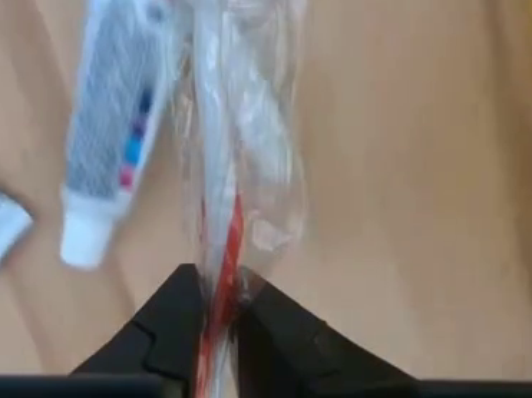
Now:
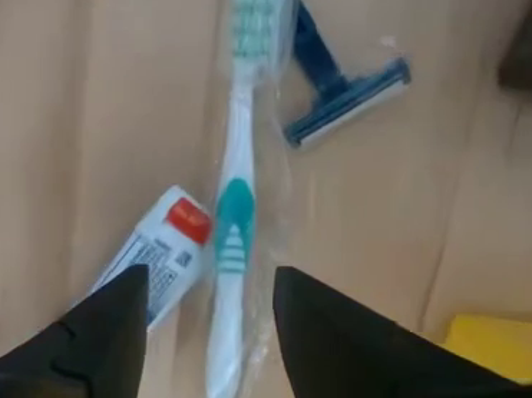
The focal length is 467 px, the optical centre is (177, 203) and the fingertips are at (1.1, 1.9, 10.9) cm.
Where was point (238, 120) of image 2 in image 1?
out of view
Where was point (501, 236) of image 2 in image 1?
out of view
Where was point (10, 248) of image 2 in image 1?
[10, 108]
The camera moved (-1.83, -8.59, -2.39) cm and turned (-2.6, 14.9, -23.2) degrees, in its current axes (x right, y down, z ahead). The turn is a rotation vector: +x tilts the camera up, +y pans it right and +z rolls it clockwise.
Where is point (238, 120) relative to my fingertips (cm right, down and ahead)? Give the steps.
In image 1: out of view, so can't triangulate
Estimated depth ≈ 15.0 cm
Right of the camera = (x − centre x) × depth / focal length = (238 − 177) × 15.0 / 467 = 2.0 cm
Down from the camera = (y − centre y) × depth / focal length = (120 − 203) × 15.0 / 467 = -2.7 cm
From the fingertips = (right, down, depth) − fingertips = (2.0, -2.7, 15.0) − (1.1, 1.9, 10.9) = (0.9, -4.6, 4.1) cm
Would closing now pinch that exact spot? no
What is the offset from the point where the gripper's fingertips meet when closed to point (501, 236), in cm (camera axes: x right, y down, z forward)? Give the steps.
In image 1: out of view, so can't triangulate
Estimated depth ≈ 16.6 cm
Right of the camera = (x − centre x) × depth / focal length = (501 − 177) × 16.6 / 467 = 11.5 cm
Down from the camera = (y − centre y) × depth / focal length = (236 − 203) × 16.6 / 467 = 1.2 cm
From the fingertips = (right, down, depth) − fingertips = (11.5, 1.2, 16.6) − (1.1, 1.9, 10.9) = (10.4, -0.7, 5.7) cm
Would closing now pinch that exact spot? no
